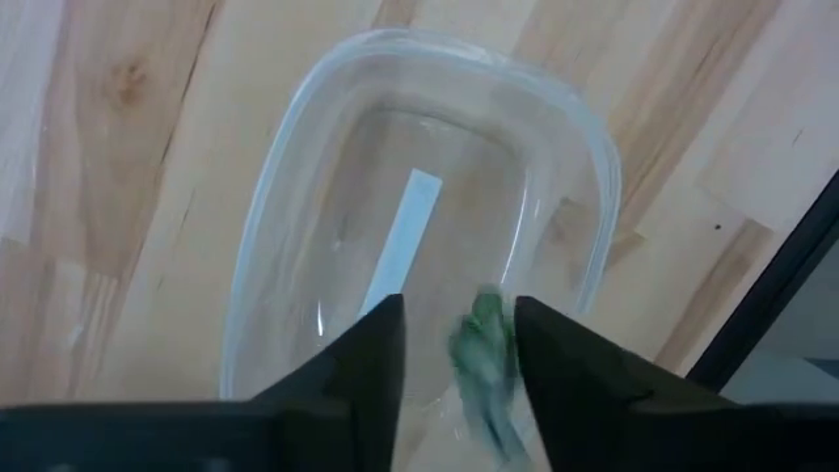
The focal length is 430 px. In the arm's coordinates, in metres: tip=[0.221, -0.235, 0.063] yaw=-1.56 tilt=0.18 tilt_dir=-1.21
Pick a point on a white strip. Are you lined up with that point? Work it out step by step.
White strip: at (424, 185)
Spot straight below the gripper: (419, 240)
Gap right in the image ≈ 0.001 m
Gap up in the image ≈ 0.023 m
Image right, in the arm's axes = (cos(yaw), sin(yaw)) = (cos(-1.56), sin(-1.56)) = (0.011, -1.000)
Image up, in the arm's axes = (-sin(yaw), cos(yaw)) = (1.000, 0.011)
Move = gap right * image right + gap up * image up = 0.001 * (0.011, -1.000) + 0.023 * (1.000, 0.011) = (0.023, -0.001) m
New position = tip + move = (0.221, -0.235) + (0.023, -0.001) = (0.244, -0.236) m
Distance to move = sqrt(0.023^2 + (-0.001)^2) = 0.023 m
Lined up (within 0.02 m)? 0.023 >= 0.02, so no
